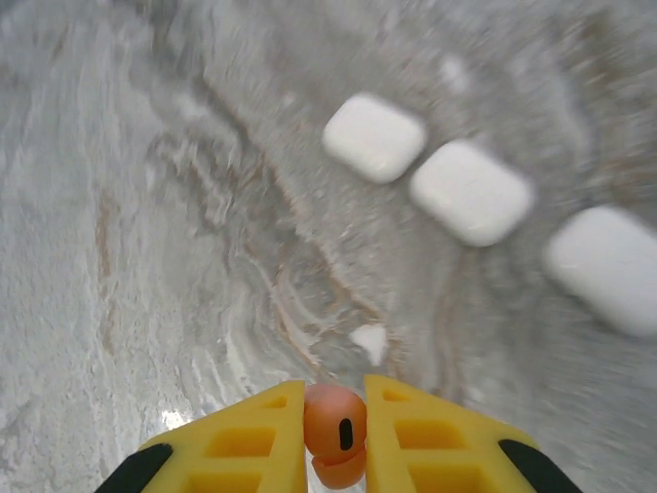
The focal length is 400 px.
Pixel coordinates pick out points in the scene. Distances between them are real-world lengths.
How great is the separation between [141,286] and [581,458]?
0.847ft

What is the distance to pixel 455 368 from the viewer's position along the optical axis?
0.650 ft

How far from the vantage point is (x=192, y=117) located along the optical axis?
0.305 m

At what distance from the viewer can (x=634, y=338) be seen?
0.184m

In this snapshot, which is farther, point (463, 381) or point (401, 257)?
point (401, 257)

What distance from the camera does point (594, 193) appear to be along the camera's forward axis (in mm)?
212

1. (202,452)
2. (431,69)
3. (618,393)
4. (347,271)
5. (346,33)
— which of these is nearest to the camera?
(202,452)

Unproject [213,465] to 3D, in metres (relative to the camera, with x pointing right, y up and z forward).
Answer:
(-0.017, -0.032, 0.058)

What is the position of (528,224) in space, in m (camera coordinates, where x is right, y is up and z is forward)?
(0.106, 0.012, 0.215)

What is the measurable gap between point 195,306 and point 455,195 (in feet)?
0.542

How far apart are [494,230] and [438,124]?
8.4 centimetres

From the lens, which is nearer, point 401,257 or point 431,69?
point 401,257

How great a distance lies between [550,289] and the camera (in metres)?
0.200

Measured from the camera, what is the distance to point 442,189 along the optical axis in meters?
0.213

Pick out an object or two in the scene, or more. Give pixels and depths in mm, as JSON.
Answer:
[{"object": "marble table", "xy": [154, 205], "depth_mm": 282}, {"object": "held earbud", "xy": [338, 437], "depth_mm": 79}]

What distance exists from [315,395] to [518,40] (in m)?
0.270

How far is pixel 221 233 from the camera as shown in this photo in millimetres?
260

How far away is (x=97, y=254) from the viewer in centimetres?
28.0
